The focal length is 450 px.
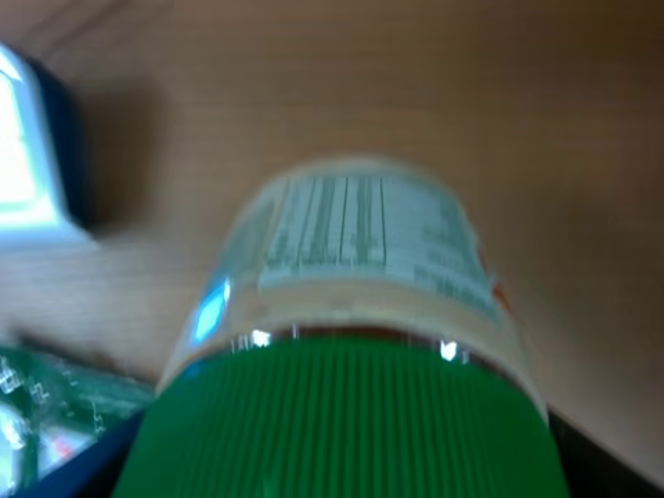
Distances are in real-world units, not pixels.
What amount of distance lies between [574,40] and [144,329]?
0.396 metres

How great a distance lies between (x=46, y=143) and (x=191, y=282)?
0.127 metres

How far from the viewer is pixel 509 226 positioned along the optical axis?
0.333 metres

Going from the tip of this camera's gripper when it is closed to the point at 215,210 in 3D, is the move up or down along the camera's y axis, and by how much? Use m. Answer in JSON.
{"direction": "up", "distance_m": 0.063}

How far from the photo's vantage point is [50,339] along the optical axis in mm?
330

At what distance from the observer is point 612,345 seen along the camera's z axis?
12.81 inches

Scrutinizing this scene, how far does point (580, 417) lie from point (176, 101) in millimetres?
382

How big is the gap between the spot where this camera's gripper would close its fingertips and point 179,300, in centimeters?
26.2

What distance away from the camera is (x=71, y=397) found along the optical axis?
0.992ft

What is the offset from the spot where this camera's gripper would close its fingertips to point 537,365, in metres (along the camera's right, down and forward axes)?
(0.149, 0.052, 0.230)

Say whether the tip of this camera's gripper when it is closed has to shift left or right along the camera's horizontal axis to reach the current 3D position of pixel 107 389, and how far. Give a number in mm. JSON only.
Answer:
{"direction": "left", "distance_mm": 155}

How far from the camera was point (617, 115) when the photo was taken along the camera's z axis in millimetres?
339

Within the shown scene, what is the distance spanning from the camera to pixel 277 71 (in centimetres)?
34.3

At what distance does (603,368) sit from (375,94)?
0.876ft

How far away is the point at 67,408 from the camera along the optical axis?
30.1 centimetres

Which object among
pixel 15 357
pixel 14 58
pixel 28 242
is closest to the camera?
pixel 14 58

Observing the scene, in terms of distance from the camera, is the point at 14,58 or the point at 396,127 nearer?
the point at 14,58

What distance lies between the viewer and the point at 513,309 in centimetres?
32.9

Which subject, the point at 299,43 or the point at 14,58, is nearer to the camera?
the point at 14,58

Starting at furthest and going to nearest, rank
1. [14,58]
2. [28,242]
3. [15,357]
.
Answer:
[28,242], [15,357], [14,58]

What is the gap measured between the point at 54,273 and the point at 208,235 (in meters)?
0.115

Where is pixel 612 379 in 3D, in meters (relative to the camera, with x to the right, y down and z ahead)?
(0.208, 0.097, 0.323)

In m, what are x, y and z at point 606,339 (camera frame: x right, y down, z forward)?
(0.205, 0.068, 0.326)

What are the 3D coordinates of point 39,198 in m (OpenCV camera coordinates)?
(-0.174, -0.030, 0.271)

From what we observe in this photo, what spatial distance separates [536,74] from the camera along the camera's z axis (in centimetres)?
34.2

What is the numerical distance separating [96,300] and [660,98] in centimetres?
45.7
